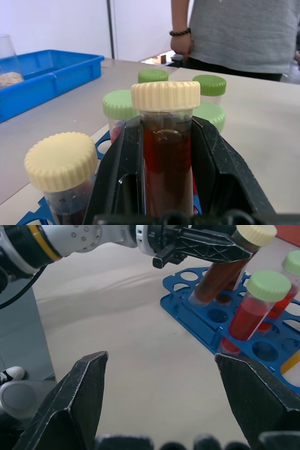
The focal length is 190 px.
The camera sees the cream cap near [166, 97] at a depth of 77 mm.
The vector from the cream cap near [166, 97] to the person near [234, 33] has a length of 685 mm.
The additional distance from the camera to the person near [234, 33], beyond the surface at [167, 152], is 552 mm.
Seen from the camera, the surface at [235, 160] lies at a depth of 62 mm.
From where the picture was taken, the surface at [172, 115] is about 79 mm away.
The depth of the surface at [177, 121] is 80 mm.
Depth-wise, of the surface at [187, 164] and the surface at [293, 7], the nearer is the surface at [187, 164].
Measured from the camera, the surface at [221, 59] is 706 mm away.
